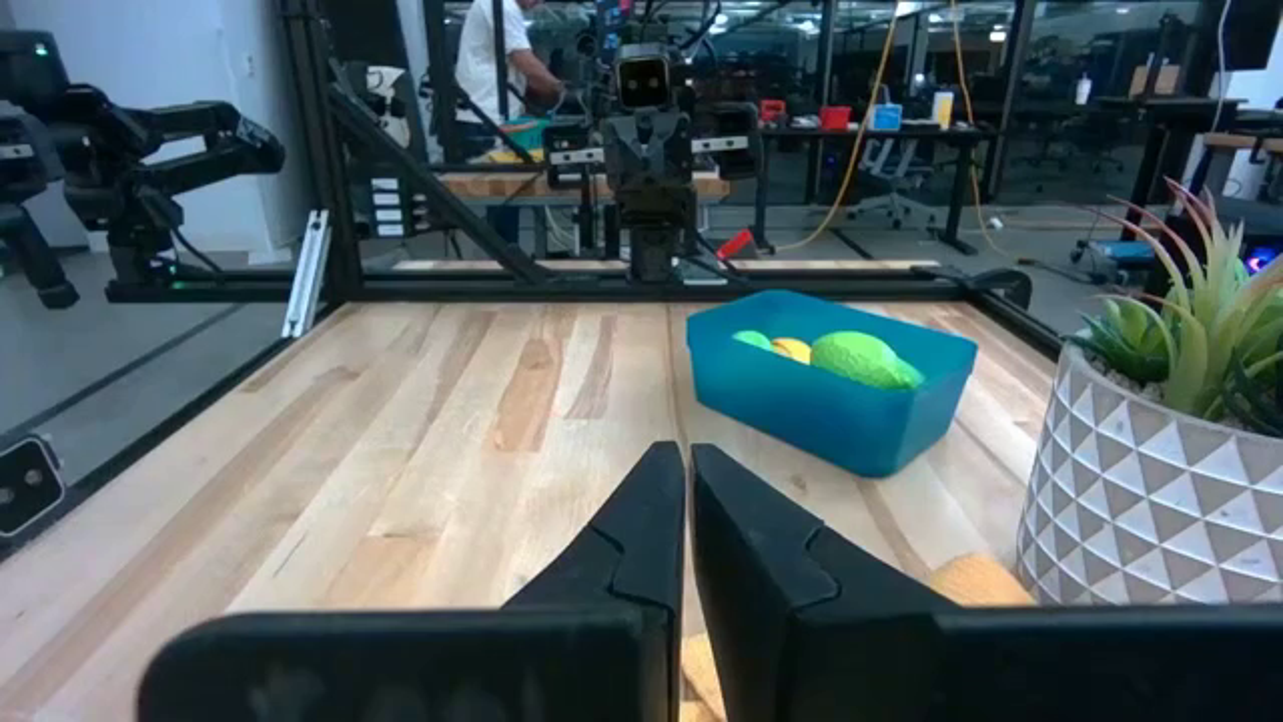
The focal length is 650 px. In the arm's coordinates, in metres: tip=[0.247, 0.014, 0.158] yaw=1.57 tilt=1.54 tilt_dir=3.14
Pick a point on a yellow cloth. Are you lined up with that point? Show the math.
Yellow cloth: pixel (973, 580)
Going straight down, the gripper lands: below the picture
Gap right in the picture ≈ 0.131 m
Gap up in the picture ≈ 0.125 m
Picture right, in the arm's axes = (cos(yaw), sin(yaw)) = (cos(1.57), sin(1.57)) = (0.001, 1.000)
Picture up, in the arm's axes = (-sin(yaw), cos(yaw)) = (-1.000, 0.001)
Move = gap right × picture right + gap up × picture up = 0.131 × (0.001, 1.000) + 0.125 × (-1.000, 0.001) = (-0.125, 0.131) m
New position = tip + move = (0.247, 0.014) + (-0.125, 0.131) = (0.122, 0.145) m
Length of the move = √((-0.125)² + 0.131²) = 0.181 m
Lined up (within 0.02 m)? 0.181 ≥ 0.02, so no
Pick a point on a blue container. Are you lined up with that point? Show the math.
Blue container: pixel (867, 428)
Going straight down, the gripper lands: below the picture
Gap right in the picture ≈ 0.134 m
Gap up in the picture ≈ 0.272 m
Picture right, in the arm's axes = (cos(yaw), sin(yaw)) = (cos(1.57), sin(1.57)) = (0.001, 1.000)
Picture up, in the arm's axes = (-sin(yaw), cos(yaw)) = (-1.000, 0.001)
Move = gap right × picture right + gap up × picture up = 0.134 × (0.001, 1.000) + 0.272 × (-1.000, 0.001) = (-0.272, 0.134) m
New position = tip + move = (0.247, 0.014) + (-0.272, 0.134) = (-0.025, 0.148) m
Length of the move = √((-0.272)² + 0.134²) = 0.303 m
Lined up (within 0.02 m)? 0.303 ≥ 0.02, so no
